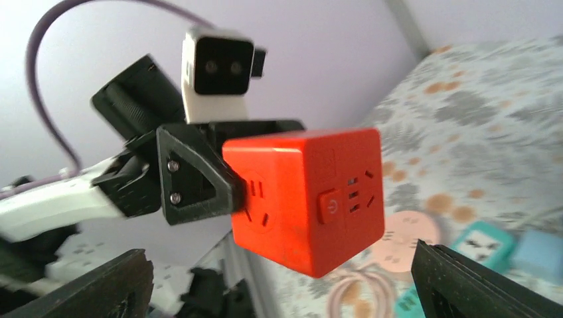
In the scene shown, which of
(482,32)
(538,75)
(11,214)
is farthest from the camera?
(482,32)

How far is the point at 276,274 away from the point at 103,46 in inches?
23.47

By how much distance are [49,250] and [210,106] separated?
0.372m

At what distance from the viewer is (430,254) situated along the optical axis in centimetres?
8.8

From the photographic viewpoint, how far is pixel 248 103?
28.08 inches

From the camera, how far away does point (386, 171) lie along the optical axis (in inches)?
22.33

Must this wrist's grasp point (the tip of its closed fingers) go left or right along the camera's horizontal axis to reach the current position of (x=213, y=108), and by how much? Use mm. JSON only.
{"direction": "left", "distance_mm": 51}

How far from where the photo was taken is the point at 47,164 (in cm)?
63.1

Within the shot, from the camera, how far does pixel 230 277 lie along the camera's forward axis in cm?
67.0

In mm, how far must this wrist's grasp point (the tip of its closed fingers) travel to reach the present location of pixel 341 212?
34

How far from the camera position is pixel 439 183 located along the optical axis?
0.467m

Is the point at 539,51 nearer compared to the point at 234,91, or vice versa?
the point at 234,91

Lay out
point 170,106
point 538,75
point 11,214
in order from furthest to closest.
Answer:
point 538,75
point 11,214
point 170,106

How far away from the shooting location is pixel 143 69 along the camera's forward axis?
244 mm

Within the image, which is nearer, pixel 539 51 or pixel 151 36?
pixel 539 51

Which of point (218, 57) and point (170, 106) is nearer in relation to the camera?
point (218, 57)

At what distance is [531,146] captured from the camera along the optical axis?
0.405 meters

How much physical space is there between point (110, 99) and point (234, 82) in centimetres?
12.2

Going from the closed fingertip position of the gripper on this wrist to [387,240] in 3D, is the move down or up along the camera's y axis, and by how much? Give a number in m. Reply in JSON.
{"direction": "down", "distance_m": 0.085}

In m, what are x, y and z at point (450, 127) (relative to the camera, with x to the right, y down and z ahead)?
(0.316, -0.064, 0.534)

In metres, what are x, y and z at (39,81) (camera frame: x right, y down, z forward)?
(-0.500, -0.166, 0.580)

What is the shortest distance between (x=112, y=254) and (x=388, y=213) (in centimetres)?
45.4

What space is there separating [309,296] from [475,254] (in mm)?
268

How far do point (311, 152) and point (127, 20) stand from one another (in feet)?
2.145

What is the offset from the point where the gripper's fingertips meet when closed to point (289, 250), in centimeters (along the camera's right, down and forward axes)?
(0.1, 0.3, 2.3)

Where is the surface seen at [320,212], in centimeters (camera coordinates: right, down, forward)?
(1.4, 2.0, 11.0)

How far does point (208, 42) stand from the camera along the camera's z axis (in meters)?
0.180
